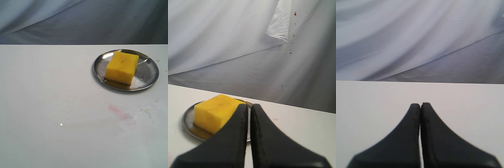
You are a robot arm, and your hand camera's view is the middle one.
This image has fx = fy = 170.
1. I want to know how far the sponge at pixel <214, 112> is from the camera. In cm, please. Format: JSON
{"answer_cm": 46.5}
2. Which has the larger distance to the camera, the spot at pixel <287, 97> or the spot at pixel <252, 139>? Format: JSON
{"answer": "spot at pixel <287, 97>"}
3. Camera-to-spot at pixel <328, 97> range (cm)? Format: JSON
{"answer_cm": 128.2}
